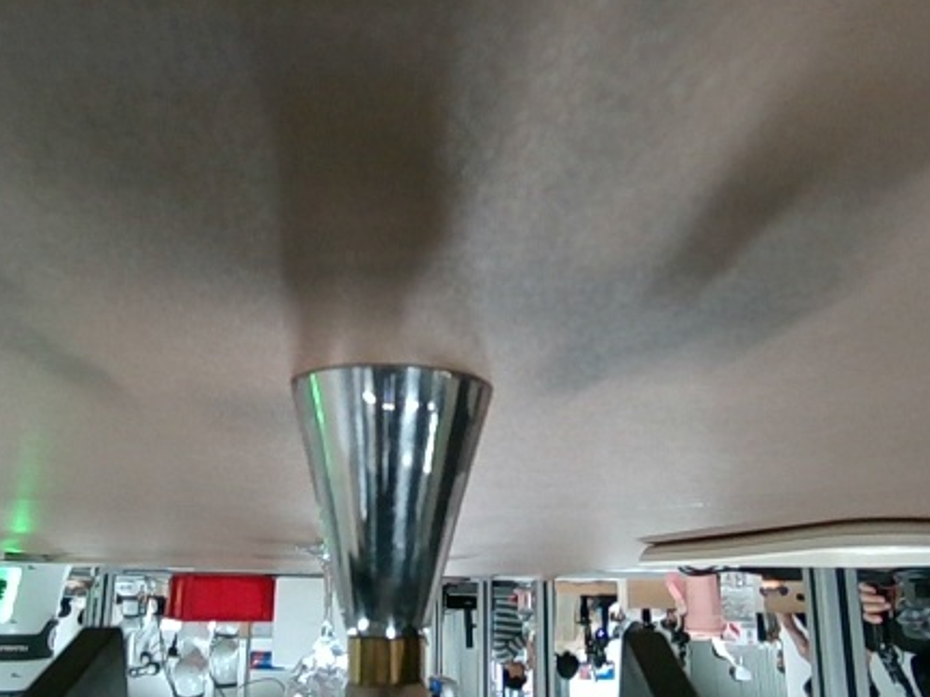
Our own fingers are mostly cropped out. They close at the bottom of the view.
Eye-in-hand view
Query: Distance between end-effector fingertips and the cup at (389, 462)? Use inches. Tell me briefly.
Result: Approximately 1.8 inches.
